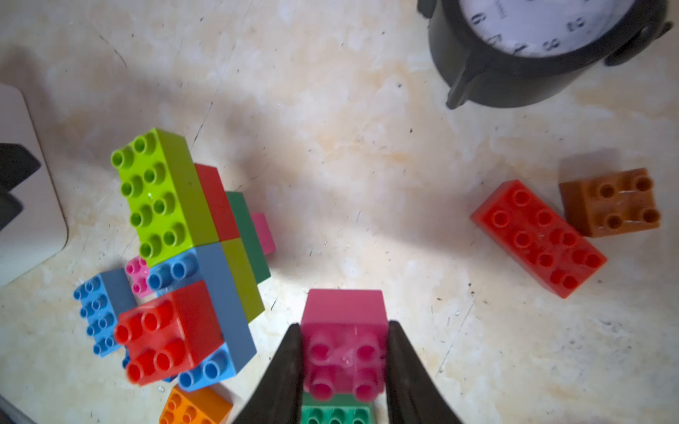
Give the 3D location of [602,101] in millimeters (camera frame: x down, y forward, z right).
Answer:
(-63, 151, 166)

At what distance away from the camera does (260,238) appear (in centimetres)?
18.1

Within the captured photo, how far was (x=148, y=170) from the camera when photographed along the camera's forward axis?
0.124 metres

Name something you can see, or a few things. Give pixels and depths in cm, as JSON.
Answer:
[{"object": "round black clock", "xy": [533, 47], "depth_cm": 13.5}, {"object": "red block", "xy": [538, 239], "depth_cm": 14.1}, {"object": "brown block", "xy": [609, 202], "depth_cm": 13.3}, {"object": "square pink block", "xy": [345, 345], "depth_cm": 8.4}]

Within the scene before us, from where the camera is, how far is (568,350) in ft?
0.505

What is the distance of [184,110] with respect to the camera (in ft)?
0.705

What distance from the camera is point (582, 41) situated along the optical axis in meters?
0.125

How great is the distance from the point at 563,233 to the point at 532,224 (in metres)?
0.014

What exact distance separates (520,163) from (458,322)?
0.362ft

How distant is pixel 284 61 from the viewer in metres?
0.195

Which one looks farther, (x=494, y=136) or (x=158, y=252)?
(x=494, y=136)

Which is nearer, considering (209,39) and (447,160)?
(447,160)

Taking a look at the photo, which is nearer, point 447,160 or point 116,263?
point 447,160

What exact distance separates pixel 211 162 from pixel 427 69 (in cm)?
18.8

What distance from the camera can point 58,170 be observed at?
0.807 ft

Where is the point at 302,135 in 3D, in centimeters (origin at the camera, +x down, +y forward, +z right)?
(-5.5, 19.2, -3.1)

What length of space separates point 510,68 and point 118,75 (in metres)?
0.327

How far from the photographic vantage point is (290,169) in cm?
19.4
